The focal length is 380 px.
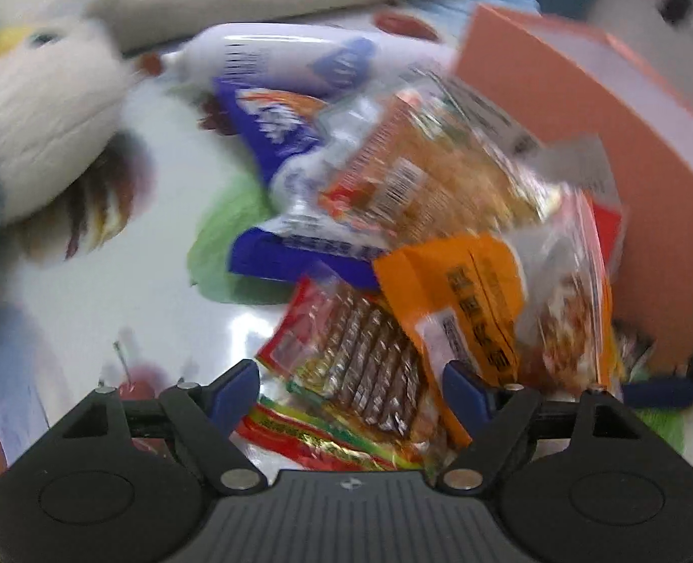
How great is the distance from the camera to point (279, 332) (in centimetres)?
15.7

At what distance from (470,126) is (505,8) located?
4.09 inches

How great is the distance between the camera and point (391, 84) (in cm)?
22.0

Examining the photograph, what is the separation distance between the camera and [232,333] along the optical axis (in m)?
0.17

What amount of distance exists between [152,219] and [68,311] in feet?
0.23

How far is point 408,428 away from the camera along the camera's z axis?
0.15m

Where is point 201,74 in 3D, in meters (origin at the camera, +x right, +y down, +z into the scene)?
(-0.103, -0.146, 0.223)

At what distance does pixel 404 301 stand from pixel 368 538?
0.11 meters

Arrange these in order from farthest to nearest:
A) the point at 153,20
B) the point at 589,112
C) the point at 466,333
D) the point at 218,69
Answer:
the point at 153,20, the point at 218,69, the point at 589,112, the point at 466,333

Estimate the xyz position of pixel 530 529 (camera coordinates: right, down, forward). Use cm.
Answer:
(2.8, 3.8, 4.4)

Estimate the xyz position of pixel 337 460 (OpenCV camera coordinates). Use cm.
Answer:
(-0.4, 7.4, 14.4)

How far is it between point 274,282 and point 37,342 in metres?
0.13

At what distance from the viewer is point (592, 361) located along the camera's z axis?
0.13m

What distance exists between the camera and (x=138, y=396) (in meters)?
0.14

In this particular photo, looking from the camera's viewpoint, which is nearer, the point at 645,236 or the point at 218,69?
the point at 645,236

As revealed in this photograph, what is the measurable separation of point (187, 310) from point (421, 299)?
0.349ft

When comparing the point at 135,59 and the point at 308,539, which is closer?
the point at 308,539

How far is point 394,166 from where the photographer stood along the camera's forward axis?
0.603 feet

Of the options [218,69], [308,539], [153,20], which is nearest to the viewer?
[308,539]

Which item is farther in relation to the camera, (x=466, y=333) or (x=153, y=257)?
(x=153, y=257)

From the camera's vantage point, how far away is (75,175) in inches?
6.44

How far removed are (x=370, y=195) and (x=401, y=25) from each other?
0.35 metres

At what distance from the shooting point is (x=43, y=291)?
15.1 cm
